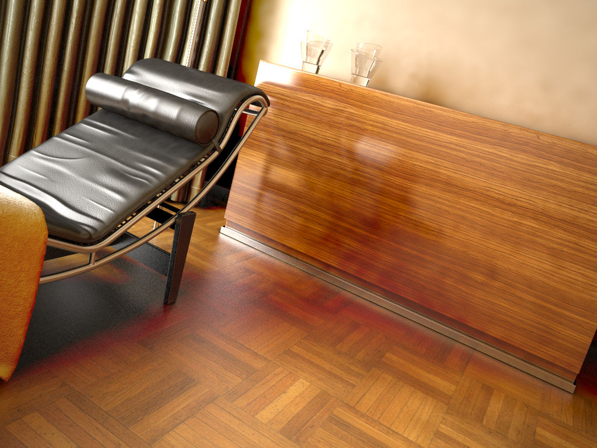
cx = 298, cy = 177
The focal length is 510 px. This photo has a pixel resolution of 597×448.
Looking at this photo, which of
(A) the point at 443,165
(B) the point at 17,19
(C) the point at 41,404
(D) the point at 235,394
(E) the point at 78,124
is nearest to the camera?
(C) the point at 41,404

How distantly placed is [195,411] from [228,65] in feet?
6.38

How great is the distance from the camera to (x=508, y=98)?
2.36 metres

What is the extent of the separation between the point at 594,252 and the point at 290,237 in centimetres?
125

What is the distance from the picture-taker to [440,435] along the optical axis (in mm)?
1483

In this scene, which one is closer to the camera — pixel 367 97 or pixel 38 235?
pixel 38 235

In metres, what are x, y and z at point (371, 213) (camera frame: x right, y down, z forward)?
(0.32, 0.15, 2.24)

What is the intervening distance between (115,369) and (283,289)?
89 centimetres

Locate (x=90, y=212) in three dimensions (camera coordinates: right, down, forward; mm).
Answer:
(-626, 104, 1551)

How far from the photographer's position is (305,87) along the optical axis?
236cm

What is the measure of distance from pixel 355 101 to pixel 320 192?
0.44 m

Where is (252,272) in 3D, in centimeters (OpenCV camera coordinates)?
(-20, 42, 227)

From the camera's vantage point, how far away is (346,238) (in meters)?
2.31

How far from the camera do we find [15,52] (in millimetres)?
2538

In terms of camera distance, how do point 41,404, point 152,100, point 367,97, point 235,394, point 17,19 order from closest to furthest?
point 41,404 → point 235,394 → point 152,100 → point 367,97 → point 17,19

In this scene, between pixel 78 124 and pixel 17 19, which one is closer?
pixel 78 124

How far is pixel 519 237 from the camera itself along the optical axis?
1962 mm

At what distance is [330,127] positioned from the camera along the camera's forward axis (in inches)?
91.0

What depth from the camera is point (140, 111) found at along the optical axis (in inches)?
71.6

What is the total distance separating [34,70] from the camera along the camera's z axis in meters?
2.59

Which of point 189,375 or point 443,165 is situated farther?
point 443,165

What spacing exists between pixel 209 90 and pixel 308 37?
76 cm

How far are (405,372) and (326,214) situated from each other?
2.62 feet
